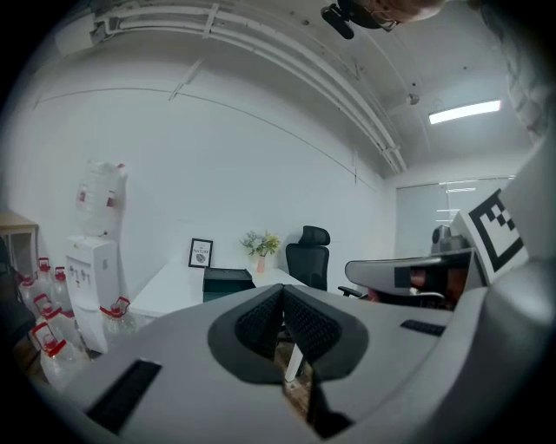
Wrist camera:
What depth does the camera see the surface at column 311, row 152 at? Answer: 1.42 m
From the camera's point of view, is the surface at column 280, row 226 more than 2 m away? (yes/no) Answer: No
Which sits closer to the camera, the surface at column 239, row 287 or the surface at column 376, row 224, in this frame? Answer: The surface at column 239, row 287
Give me the depth of the surface at column 396, row 253. Answer: 2.11 m
distance camera the surface at column 252, row 257 Answer: 1.07 m
Please tell me the depth of the surface at column 366, row 199 as seen from the camera. Answer: 2.01 m
Tell me the distance between the surface at column 280, row 226 and the surface at column 311, row 152. Answer: 0.96 m
Taking depth into account, what's the distance between the surface at column 396, row 253 and the surface at column 366, row 199? Answer: 1.38 m
